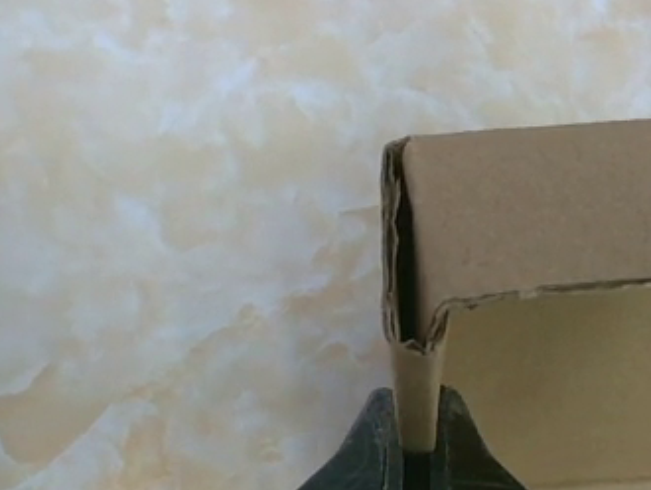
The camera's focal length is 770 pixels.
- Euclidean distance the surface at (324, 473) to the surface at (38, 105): 23.6 cm
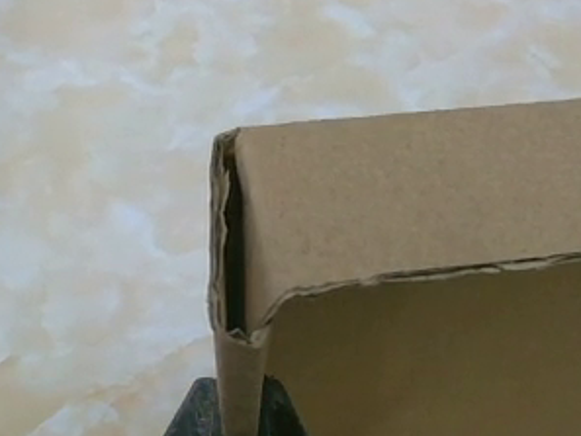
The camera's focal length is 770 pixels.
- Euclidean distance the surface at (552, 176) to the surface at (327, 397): 8.6 cm
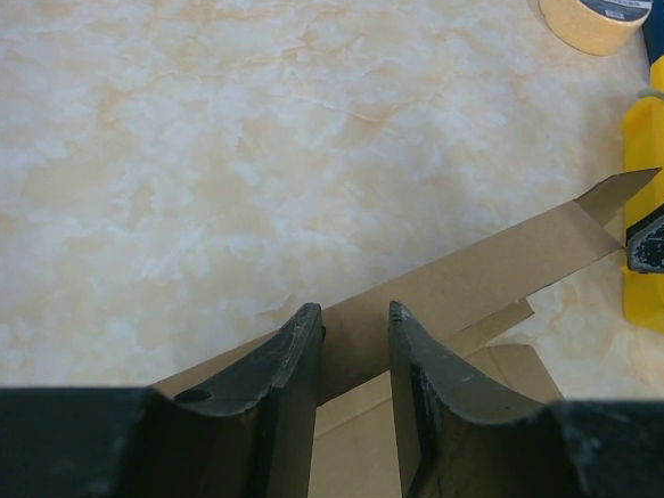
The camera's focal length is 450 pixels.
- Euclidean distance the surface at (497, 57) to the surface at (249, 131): 25.6 cm
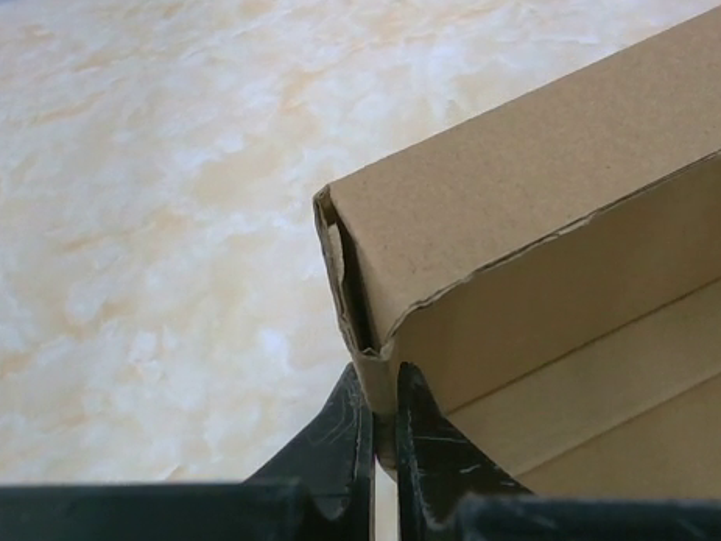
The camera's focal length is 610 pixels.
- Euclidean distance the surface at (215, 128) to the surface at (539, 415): 25.4 cm
